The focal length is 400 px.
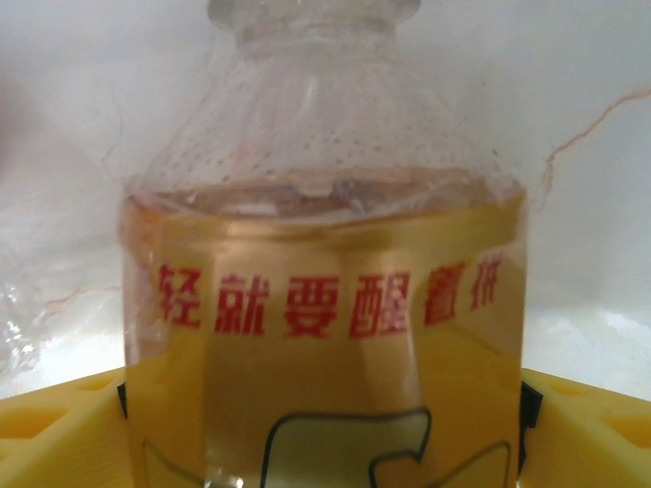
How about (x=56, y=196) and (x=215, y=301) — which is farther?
(x=56, y=196)

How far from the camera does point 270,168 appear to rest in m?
0.095

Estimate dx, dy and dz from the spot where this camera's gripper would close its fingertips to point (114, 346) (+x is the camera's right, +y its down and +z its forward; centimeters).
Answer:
(-6.1, -0.4, 2.0)

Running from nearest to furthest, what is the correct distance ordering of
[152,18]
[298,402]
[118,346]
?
[298,402] → [152,18] → [118,346]

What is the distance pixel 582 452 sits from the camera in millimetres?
65

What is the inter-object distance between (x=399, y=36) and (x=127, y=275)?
92 mm

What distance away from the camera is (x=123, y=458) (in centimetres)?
7.8

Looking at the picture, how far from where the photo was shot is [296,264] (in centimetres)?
5.1

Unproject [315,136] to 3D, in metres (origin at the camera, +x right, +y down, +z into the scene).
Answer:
(-0.002, -0.025, 0.095)

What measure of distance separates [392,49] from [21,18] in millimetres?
87

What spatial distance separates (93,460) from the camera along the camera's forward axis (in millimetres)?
70

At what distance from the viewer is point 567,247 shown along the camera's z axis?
10.8 cm

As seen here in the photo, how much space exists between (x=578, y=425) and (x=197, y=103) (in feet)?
0.337

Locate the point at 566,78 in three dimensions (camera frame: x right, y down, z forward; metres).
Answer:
(0.059, -0.041, 0.097)

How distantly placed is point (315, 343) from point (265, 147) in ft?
0.192

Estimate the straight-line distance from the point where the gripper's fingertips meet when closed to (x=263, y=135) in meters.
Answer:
0.062

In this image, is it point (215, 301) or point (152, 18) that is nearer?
point (215, 301)

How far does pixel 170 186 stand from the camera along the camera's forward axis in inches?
3.94

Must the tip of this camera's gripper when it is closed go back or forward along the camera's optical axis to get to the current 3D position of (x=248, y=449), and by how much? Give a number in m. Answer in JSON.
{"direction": "back", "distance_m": 0.042}

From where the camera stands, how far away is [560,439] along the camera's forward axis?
70 mm

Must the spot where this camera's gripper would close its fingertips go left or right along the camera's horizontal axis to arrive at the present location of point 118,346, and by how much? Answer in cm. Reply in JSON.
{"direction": "left", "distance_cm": 6.0}

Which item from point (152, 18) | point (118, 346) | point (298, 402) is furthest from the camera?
point (118, 346)

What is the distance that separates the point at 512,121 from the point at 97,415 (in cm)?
11.1

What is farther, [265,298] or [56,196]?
[56,196]

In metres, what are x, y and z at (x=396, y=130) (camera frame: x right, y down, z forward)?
(0.018, -0.028, 0.097)

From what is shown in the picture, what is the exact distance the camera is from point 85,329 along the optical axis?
0.370ft

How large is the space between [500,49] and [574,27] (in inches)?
0.69
